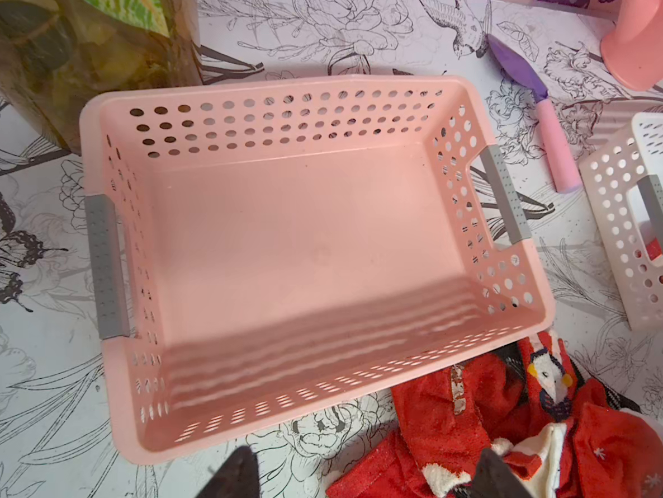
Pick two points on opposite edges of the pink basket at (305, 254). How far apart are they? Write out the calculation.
Physical span: about 29.4 cm
Edge pixels: (94, 283), (526, 225)
Span in the image = sqrt((526 - 94)^2 + (283 - 225)^2) = 436 px
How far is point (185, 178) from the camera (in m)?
0.32
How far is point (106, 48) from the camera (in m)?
0.22
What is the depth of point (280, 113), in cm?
29.7
